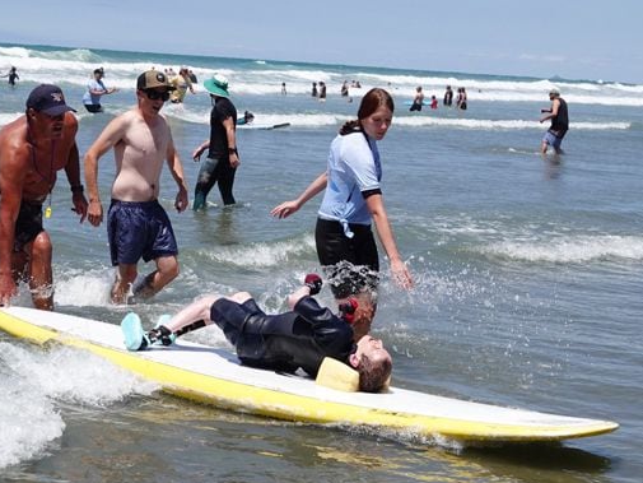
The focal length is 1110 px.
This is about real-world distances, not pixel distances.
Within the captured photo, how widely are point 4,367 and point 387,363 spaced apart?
220 cm

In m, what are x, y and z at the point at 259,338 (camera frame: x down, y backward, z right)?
(0.58, -6.63, -0.37)

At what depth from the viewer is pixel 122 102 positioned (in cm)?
3936

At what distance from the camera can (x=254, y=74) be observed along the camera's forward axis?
71476mm

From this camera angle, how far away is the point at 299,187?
17252 millimetres

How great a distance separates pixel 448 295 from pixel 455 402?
13.3 ft

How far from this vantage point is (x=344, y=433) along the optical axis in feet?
19.6

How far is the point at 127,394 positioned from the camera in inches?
251

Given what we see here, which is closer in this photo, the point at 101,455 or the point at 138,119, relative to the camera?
the point at 101,455

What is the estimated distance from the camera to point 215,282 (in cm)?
1024

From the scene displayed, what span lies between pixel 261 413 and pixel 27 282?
2304 mm

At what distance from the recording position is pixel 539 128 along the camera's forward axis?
41.9m

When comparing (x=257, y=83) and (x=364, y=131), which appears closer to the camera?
(x=364, y=131)

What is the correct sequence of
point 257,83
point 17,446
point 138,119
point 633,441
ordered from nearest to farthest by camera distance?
point 17,446
point 633,441
point 138,119
point 257,83

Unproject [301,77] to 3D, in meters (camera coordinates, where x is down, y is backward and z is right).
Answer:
(-11.14, -75.05, -1.38)

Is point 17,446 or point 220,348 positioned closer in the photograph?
point 17,446

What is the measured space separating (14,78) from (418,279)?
3314 centimetres

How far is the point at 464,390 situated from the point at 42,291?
9.58 feet

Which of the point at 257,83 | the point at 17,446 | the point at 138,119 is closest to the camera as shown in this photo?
the point at 17,446

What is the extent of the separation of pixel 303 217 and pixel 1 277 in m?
7.53

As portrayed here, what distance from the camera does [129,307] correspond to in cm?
857

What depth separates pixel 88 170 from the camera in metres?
7.58

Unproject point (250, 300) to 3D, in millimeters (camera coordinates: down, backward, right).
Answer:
(365, -6891, -445)
